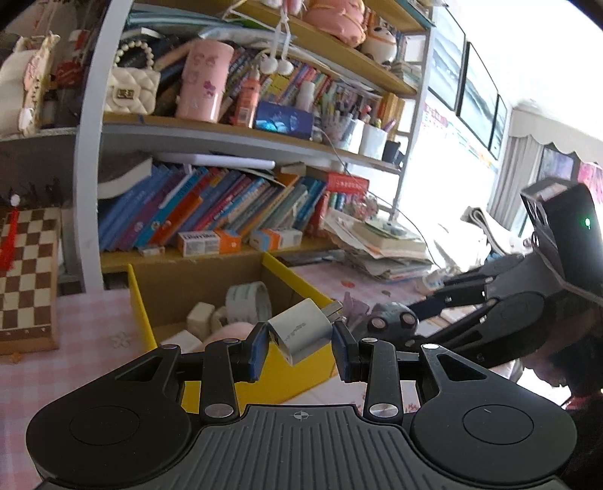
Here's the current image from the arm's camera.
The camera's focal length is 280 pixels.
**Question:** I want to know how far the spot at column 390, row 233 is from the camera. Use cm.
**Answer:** 78.0 cm

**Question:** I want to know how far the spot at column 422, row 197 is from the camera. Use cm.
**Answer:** 176.1 cm

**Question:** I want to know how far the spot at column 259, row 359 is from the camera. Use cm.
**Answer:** 10.6 cm

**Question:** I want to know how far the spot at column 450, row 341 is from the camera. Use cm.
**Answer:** 14.5 cm

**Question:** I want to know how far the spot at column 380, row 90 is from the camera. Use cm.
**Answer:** 83.8 cm

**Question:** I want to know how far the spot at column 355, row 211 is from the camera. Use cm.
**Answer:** 92.9 cm

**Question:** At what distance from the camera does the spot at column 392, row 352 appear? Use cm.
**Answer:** 8.9 cm

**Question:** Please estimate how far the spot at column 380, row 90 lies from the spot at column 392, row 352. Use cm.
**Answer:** 101.1 cm

